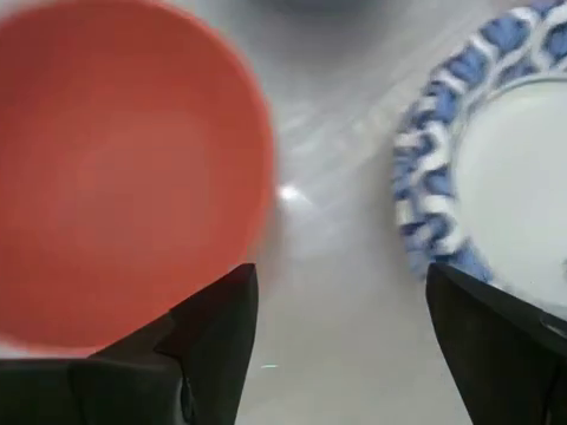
Query: is point x=188, y=84 nearer to camera compared to point x=424, y=197
(yes/no)
Result: No.
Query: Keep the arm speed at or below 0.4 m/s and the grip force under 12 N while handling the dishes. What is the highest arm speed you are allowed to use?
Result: The arm speed must not go above 0.4 m/s.
Query: What distance is there between point x=367, y=327 and the patterned bowl seen at x=552, y=177? Answer in a sentence.
Result: The real-world distance between point x=367, y=327 and the patterned bowl seen at x=552, y=177 is approximately 14.3 cm.
Query: Of the red bowl seen at x=92, y=177 and point x=103, y=38, is the latter farther from the camera? (yes/no)
Result: No.
Query: Order point x=367, y=327 and point x=34, y=69 by distance to the camera: which is closest? Answer in a sentence.
Result: Between point x=367, y=327 and point x=34, y=69, the lens is nearest to point x=34, y=69.
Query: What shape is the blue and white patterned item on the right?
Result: Round
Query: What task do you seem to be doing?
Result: Handling or moving dishes
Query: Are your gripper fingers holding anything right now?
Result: No, they're empty.
